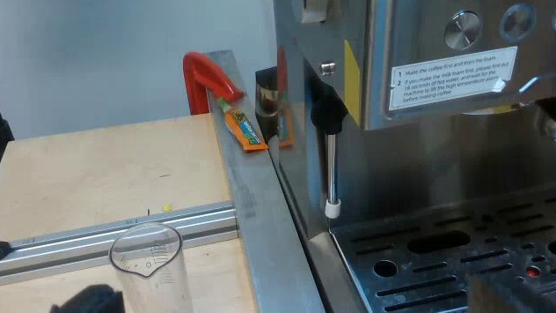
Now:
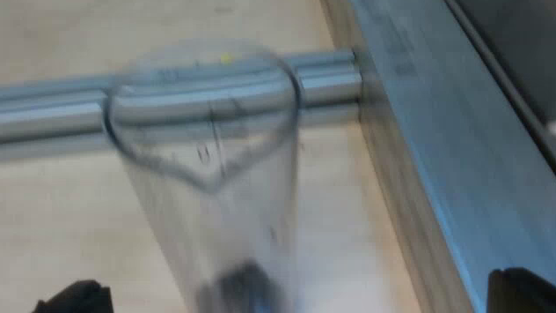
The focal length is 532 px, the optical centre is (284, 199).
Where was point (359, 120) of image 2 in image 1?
[238, 237]
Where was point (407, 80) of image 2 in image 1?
[251, 220]
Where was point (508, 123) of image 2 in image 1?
[292, 239]
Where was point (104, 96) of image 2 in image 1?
[99, 236]
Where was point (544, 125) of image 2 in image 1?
[307, 237]
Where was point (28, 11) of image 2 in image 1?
[45, 182]
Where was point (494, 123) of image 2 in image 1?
[286, 239]
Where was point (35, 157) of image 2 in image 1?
[60, 271]
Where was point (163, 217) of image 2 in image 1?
[133, 290]
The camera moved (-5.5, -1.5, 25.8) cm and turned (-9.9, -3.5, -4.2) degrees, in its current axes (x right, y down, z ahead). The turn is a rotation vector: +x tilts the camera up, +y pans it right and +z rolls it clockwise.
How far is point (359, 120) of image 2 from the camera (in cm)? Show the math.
Same point in image 1: (238, 237)
Lens distortion: small
With the camera's turn undone = (238, 237) rotated by (9.9, 3.5, 4.2) degrees = (271, 143)
Disparity in x = 271 - 359 = -88 px
Pixels from centre = 271 - 284 = -13 px
Depth = (focal length * move right - pixels from centre * move ahead) / disparity = (532 * (-5.5) - (-13) * 25.8) / (-88) = (-2926 - (-335.4)) / (-88) = -2590.6 / (-88) = 29.4 cm
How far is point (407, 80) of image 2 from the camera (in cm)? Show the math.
Same point in image 1: (251, 220)
Lens distortion: small
With the camera's turn undone = (251, 220) rotated by (9.9, 3.5, 4.2) degrees = (285, 126)
Disparity in x = 285 - 407 = -122 px
Pixels from centre = 285 - 284 = 1 px
Depth = (focal length * move right - pixels from centre * move ahead) / disparity = (532 * (-5.5) - 1 * 25.8) / (-122) = (-2926 - 25.8) / (-122) = -2951.8 / (-122) = 24.2 cm
